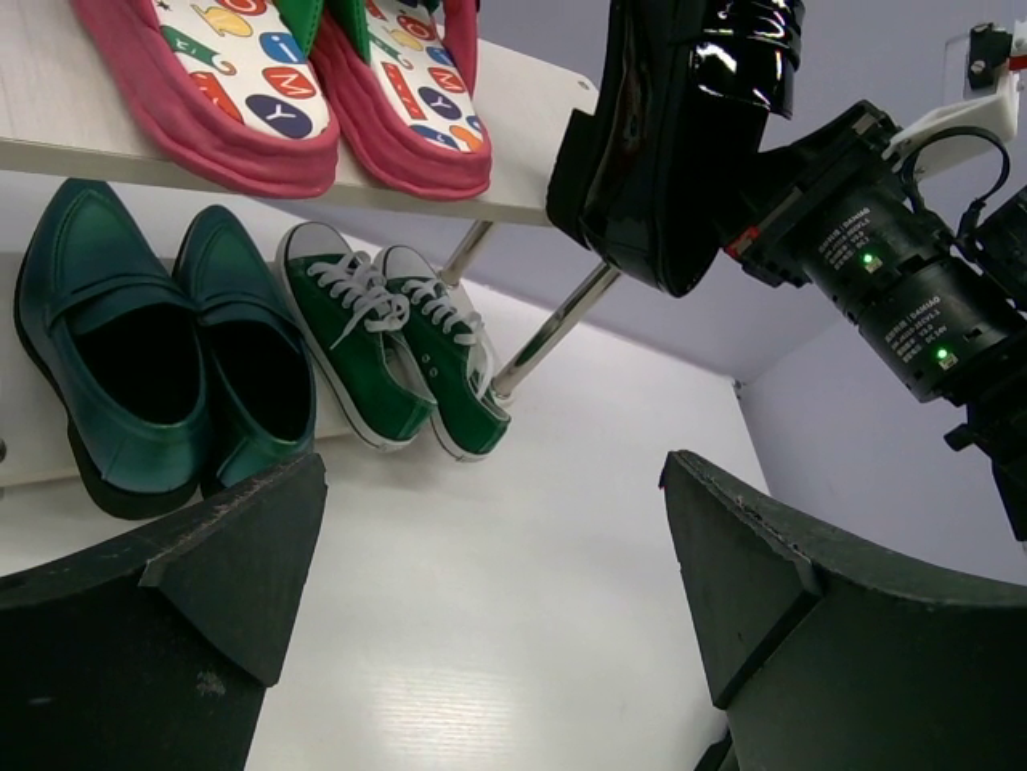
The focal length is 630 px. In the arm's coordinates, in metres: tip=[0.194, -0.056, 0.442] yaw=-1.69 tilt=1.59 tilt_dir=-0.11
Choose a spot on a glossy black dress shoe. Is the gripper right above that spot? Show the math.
Glossy black dress shoe: at (697, 73)
Spot straight below the gripper: (189, 761)
Error right in the picture ≈ 0.090 m
Error up in the picture ≈ 0.248 m
Picture right, in the arm's axes = (cos(yaw), sin(yaw)) = (cos(-1.69), sin(-1.69)) = (-0.119, -0.993)
Picture up, in the arm's axes = (-sin(yaw), cos(yaw)) = (0.993, -0.119)
Move = error right * picture right + error up * picture up = 0.090 * (-0.119, -0.993) + 0.248 * (0.993, -0.119) = (0.236, -0.119) m
New position = tip + move = (0.194, -0.056) + (0.236, -0.119) = (0.430, -0.175) m
Distance to move = sqrt(0.236^2 + (-0.119)^2) = 0.264 m
Lined up (within 0.02 m)? 0.264 >= 0.02, so no
